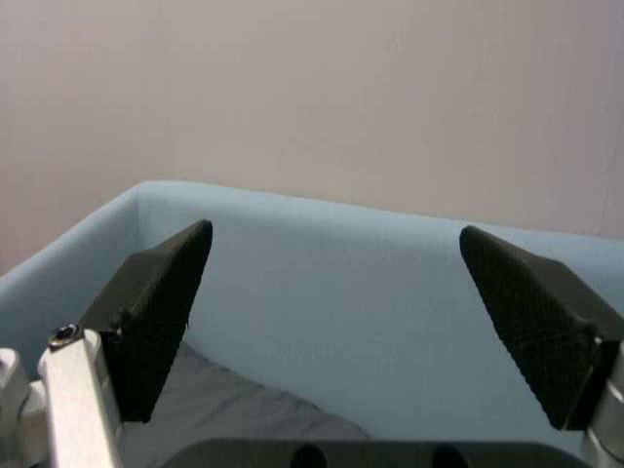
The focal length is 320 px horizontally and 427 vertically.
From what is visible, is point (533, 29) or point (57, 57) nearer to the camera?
point (533, 29)

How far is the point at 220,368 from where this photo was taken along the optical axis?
91.9cm

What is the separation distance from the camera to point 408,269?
25.56 inches

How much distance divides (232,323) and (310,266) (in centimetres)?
29.9

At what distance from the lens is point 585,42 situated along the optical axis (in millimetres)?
547

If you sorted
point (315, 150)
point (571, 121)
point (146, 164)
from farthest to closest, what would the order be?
point (146, 164), point (315, 150), point (571, 121)

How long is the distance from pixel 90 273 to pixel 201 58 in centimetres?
54.3

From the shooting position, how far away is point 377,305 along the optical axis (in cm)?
69.3

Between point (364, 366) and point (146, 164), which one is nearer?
point (364, 366)

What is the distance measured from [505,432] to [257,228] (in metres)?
0.62

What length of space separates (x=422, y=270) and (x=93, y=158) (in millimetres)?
1223

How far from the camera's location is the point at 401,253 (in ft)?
2.14

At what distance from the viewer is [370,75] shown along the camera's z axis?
0.71 m

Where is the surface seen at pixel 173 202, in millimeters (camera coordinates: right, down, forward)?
(-394, -72, 905)

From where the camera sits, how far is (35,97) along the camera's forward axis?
4.226 ft

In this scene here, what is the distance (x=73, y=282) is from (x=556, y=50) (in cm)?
115.6

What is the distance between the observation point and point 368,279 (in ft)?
2.27

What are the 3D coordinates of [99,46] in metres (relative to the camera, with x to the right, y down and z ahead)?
(-0.722, -0.487, 1.071)

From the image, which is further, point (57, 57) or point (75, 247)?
point (57, 57)

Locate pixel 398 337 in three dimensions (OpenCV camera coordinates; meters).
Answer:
(0.191, 0.166, 0.683)

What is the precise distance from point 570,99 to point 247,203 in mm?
688

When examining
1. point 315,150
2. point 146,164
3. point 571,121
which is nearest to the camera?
point 571,121

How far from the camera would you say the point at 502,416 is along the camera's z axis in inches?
24.01
